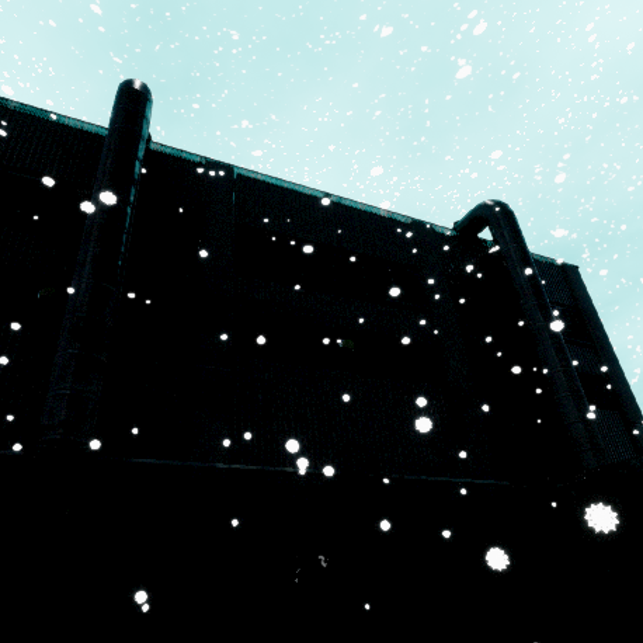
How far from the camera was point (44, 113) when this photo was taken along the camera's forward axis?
42.4 feet

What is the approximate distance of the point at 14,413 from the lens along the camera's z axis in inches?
341

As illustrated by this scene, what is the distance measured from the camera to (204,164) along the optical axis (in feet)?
49.1

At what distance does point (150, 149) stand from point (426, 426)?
43.7 ft

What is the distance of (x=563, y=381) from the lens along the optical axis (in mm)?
14177

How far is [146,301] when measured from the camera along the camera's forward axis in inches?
447

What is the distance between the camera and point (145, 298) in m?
11.4

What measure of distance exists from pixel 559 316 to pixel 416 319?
776cm

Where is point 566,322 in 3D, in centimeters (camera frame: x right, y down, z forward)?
(1002, 9, 1954)

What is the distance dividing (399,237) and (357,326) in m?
4.96

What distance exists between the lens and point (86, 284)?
29.1 ft

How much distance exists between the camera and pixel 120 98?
40.2 ft

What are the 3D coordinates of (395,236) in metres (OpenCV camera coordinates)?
(2.67, -3.12, 17.35)

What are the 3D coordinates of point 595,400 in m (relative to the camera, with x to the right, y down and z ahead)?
(10.09, 2.99, 17.38)

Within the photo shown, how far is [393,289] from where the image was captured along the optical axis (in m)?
6.99
